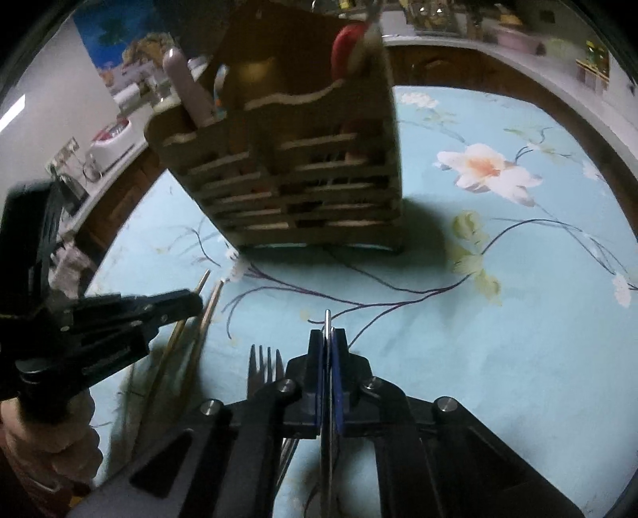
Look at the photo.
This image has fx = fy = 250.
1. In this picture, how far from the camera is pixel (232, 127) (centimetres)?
10.3 centimetres
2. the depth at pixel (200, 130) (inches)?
4.1 inches
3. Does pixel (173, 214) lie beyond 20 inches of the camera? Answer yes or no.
no
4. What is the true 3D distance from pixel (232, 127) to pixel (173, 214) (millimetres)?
255 millimetres
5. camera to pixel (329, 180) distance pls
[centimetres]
13.0 centimetres
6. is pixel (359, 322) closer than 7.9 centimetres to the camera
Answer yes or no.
no
